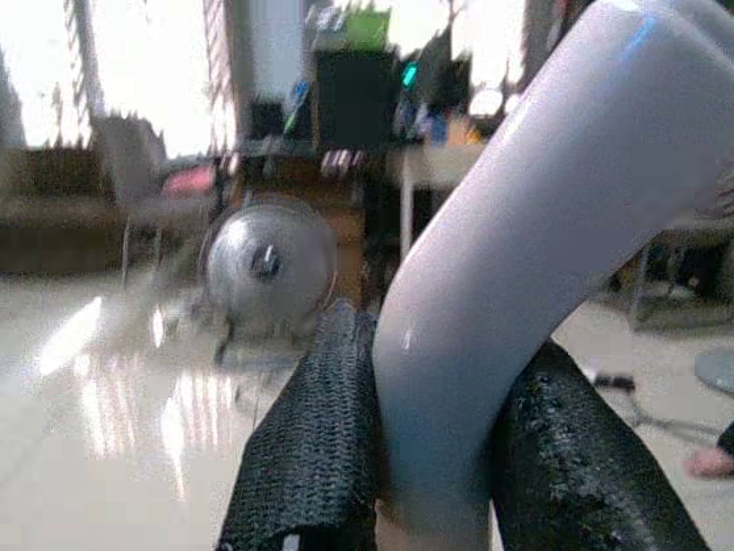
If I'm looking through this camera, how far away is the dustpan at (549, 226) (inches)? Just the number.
3
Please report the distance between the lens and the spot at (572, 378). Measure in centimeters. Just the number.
7
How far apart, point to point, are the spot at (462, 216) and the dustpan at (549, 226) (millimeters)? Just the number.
12
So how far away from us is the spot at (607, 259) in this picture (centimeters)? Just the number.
7
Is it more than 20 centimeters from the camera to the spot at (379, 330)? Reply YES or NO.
NO.
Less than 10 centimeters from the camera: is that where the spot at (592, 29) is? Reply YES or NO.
YES.
